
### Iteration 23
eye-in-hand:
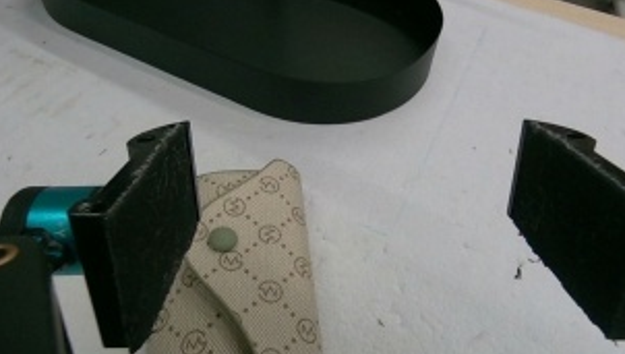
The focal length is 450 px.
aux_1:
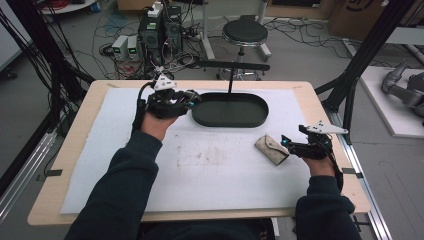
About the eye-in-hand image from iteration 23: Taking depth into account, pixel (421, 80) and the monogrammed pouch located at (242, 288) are 0.174 m apart.

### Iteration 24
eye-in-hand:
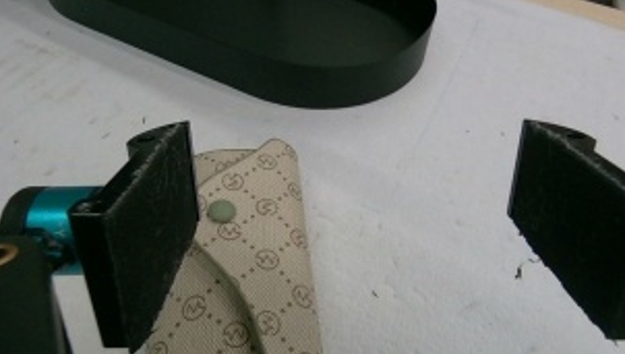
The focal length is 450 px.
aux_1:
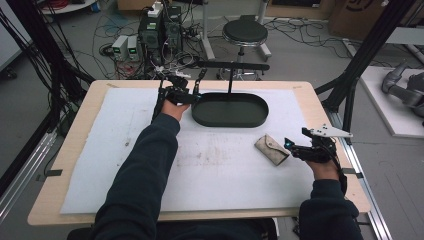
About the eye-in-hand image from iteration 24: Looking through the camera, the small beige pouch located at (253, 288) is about 0.151 m away.
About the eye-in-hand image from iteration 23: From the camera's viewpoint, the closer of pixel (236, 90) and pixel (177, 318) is pixel (177, 318).
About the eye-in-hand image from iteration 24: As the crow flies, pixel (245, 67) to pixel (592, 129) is 0.205 m.
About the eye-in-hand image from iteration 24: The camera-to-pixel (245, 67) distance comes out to 0.250 m.
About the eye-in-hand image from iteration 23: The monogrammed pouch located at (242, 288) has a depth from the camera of 0.153 m.
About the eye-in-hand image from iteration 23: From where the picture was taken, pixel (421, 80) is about 0.267 m away.
